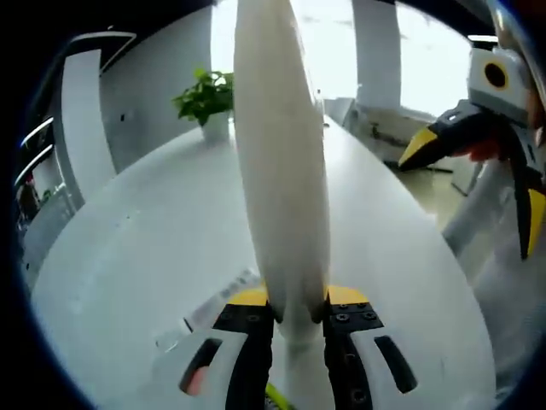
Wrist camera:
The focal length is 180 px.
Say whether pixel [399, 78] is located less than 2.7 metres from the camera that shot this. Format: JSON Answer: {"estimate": true}
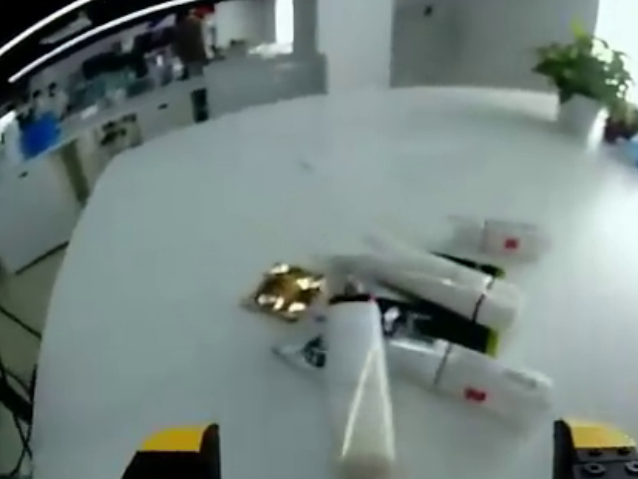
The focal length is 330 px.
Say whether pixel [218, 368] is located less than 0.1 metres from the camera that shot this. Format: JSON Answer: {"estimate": false}
